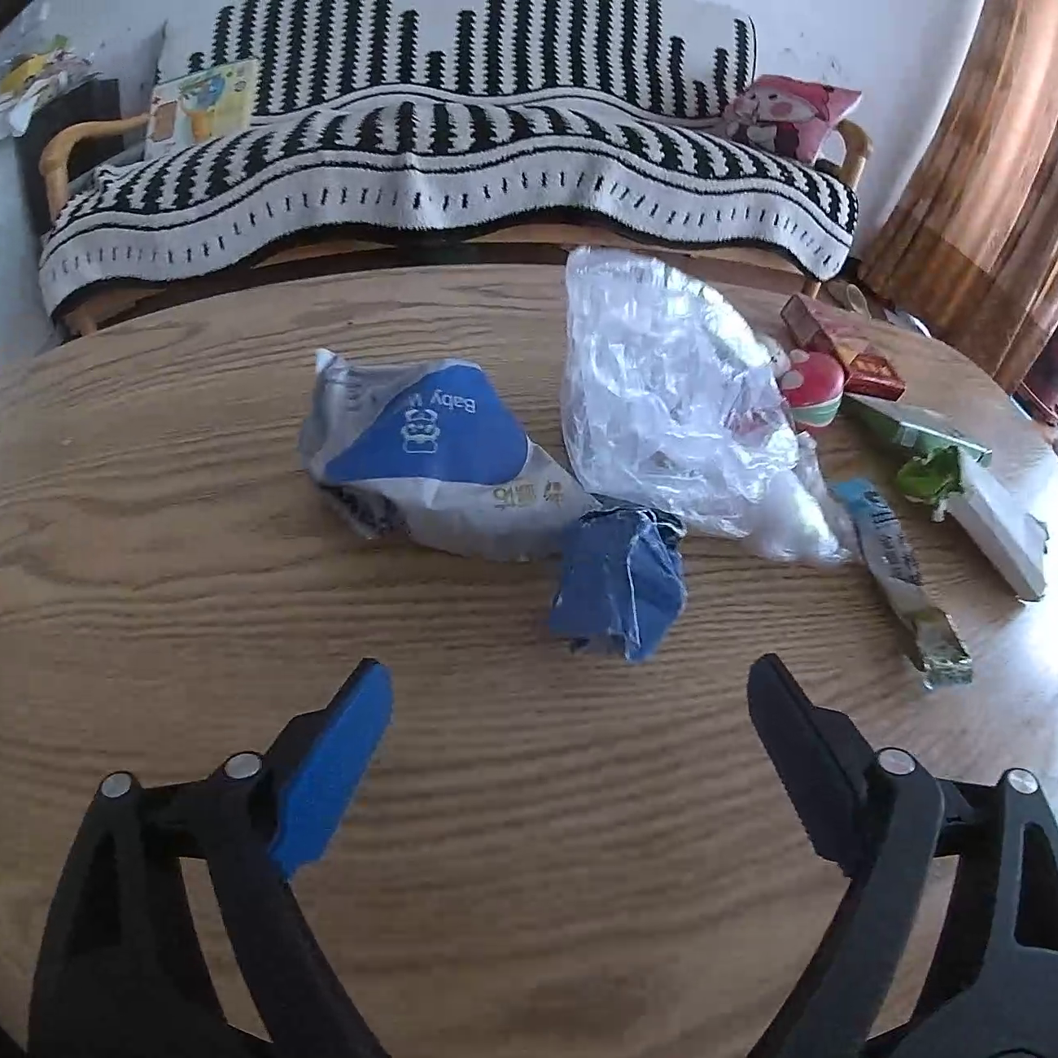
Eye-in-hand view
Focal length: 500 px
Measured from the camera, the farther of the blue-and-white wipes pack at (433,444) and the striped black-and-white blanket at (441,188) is the striped black-and-white blanket.
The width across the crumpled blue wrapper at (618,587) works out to 3.4 centimetres.
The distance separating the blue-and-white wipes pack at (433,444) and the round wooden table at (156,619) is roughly 12.0 centimetres.
